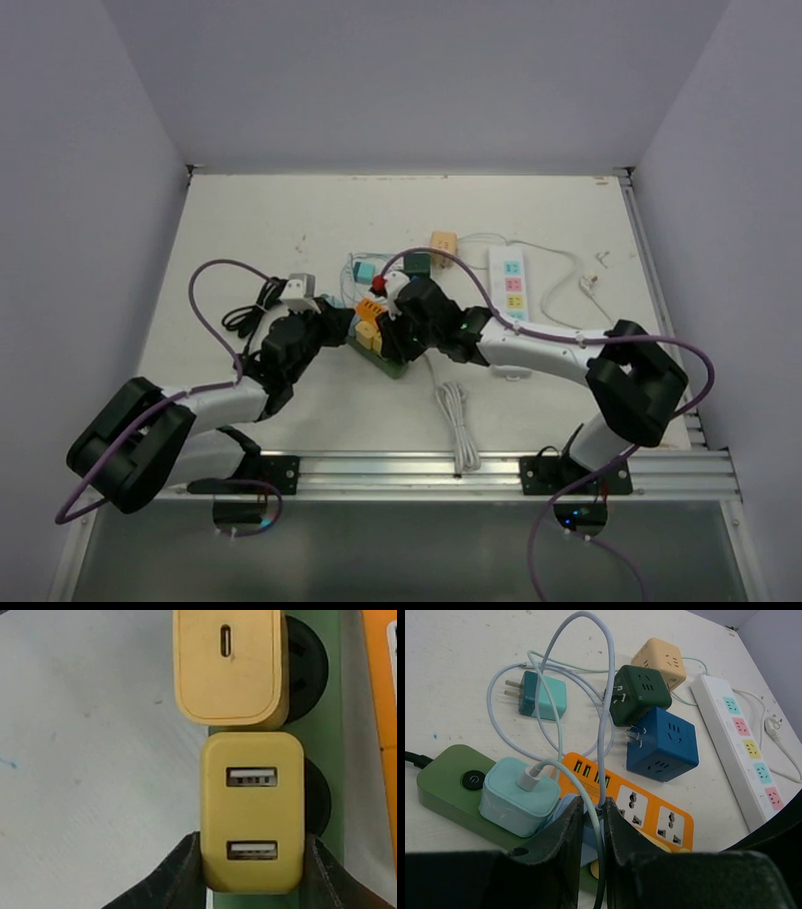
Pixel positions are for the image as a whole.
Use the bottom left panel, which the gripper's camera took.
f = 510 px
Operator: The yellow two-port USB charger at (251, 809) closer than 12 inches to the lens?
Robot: yes
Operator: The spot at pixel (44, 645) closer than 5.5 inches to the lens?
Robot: no
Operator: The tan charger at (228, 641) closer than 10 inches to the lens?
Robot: yes
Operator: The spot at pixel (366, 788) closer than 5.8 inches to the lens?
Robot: no
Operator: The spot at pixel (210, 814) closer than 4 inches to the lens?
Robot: no
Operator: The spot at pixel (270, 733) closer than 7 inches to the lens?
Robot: yes
